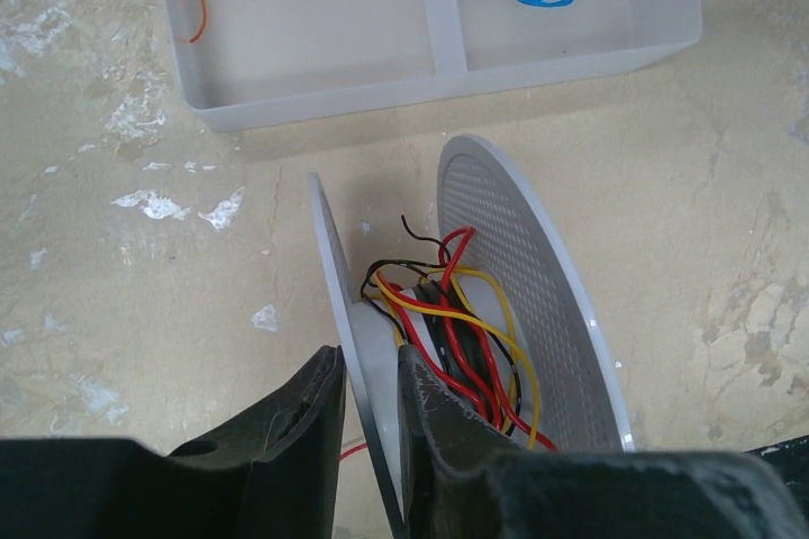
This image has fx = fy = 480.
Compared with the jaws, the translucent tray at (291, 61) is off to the left.
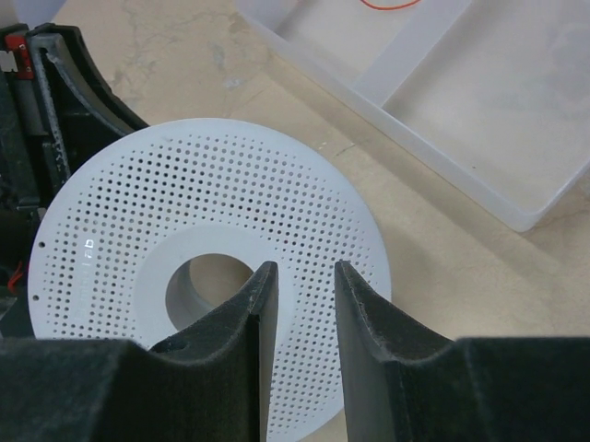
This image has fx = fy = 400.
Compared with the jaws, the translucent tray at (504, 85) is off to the right.
